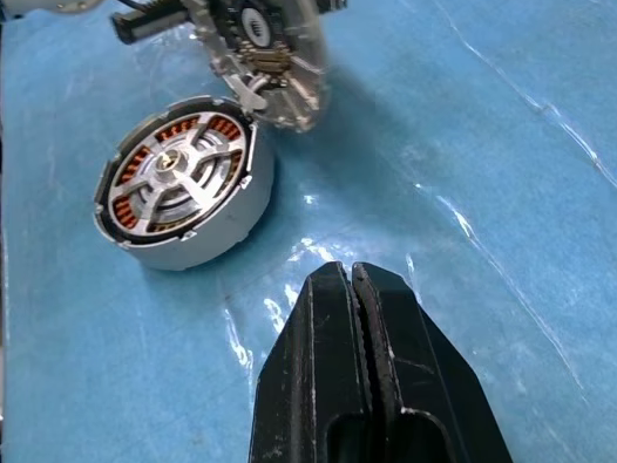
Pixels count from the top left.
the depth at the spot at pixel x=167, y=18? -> The camera is 21.1 cm from the spot at pixel x=167, y=18.
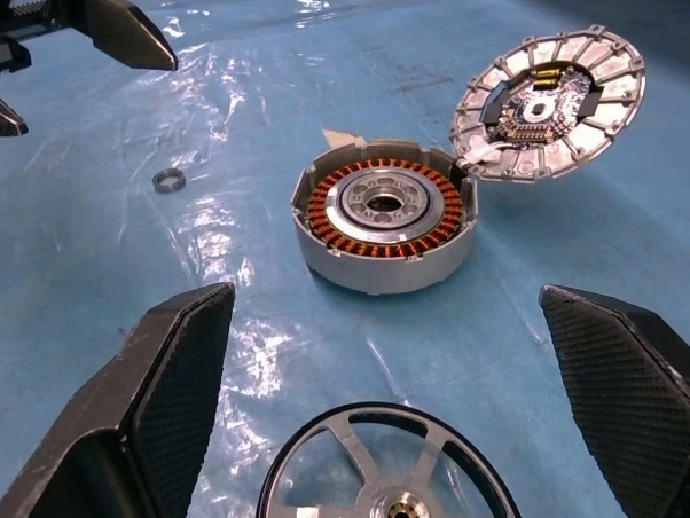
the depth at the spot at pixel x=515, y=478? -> The camera is 16.5 cm from the spot at pixel x=515, y=478.
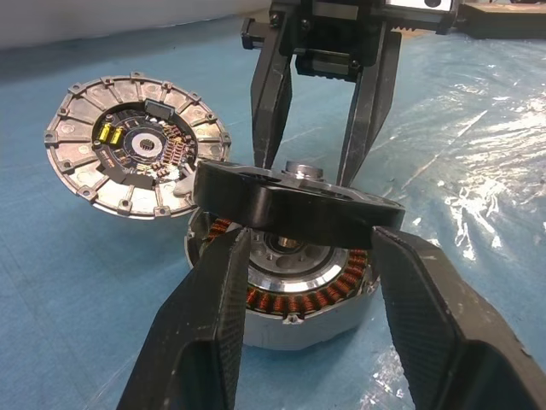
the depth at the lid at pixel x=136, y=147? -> The camera is 17.7 cm from the lid at pixel x=136, y=147.
